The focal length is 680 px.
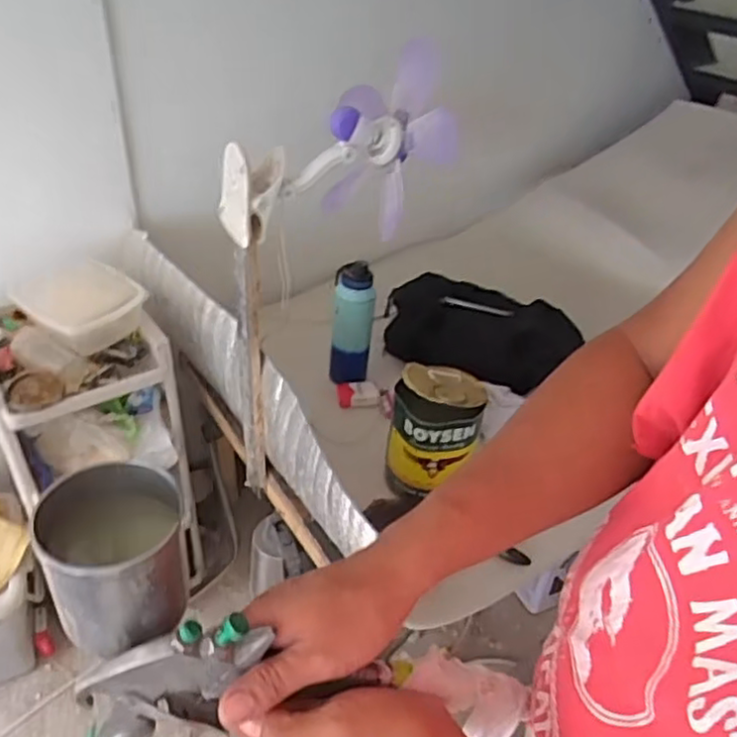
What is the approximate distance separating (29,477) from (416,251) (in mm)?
1291

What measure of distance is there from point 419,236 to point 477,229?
0.201 m

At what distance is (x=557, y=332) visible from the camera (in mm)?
1595

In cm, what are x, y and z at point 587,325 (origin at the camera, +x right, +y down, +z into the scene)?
(73.1, -14.4, 227.2)

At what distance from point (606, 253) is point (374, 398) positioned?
120.4 cm

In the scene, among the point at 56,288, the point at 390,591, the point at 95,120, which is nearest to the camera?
the point at 390,591

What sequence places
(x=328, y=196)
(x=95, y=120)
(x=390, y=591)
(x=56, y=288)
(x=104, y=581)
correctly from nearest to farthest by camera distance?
(x=104, y=581)
(x=390, y=591)
(x=328, y=196)
(x=56, y=288)
(x=95, y=120)

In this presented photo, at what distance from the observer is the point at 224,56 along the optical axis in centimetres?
151.7

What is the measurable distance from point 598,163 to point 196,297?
1.532m

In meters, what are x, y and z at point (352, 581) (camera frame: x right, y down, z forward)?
(-0.009, 0.123, 0.393)

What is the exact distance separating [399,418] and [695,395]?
81.9 centimetres

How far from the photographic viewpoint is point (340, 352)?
150.5 centimetres

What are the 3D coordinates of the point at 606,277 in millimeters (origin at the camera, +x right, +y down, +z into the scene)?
(799, -304, 2289)

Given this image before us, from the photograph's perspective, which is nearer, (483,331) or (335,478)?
(335,478)

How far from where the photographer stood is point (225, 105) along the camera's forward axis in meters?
1.653

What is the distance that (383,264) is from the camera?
2.074 meters

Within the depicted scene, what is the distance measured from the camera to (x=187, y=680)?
37.6 centimetres

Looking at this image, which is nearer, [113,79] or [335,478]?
[335,478]

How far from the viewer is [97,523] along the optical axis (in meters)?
0.393

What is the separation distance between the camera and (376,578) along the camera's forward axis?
39.5 cm

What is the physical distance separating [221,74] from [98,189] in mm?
392

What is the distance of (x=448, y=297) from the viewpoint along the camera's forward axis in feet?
5.243

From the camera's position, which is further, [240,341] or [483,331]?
[483,331]
